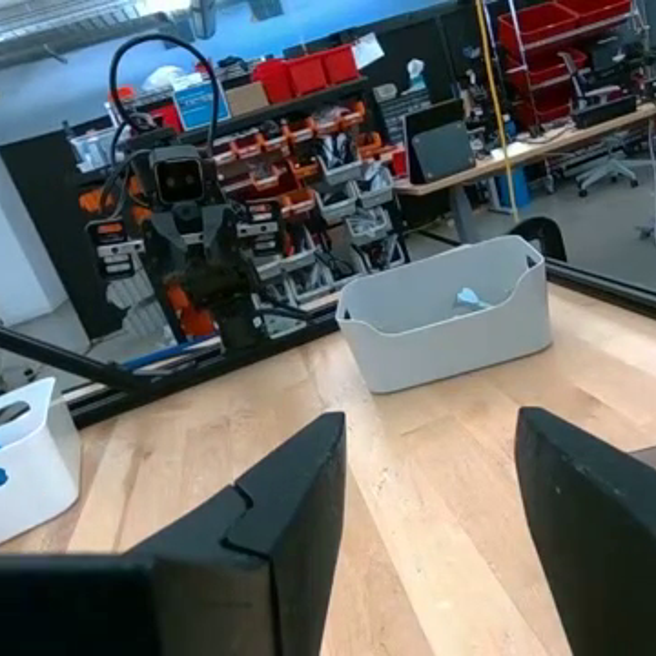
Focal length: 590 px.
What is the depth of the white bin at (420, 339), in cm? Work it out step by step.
Real size ≈ 18.1 cm
Edges: (348, 342), (546, 286)
Size in the image = √((546 - 348)² + (342 - 286)²) = 206 px
Depth = focal length × real size / size in the image = 590 × 18.1 / 206 = 51.8 cm
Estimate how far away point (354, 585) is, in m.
0.34
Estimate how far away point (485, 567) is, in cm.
31.9
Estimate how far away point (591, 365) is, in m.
0.48
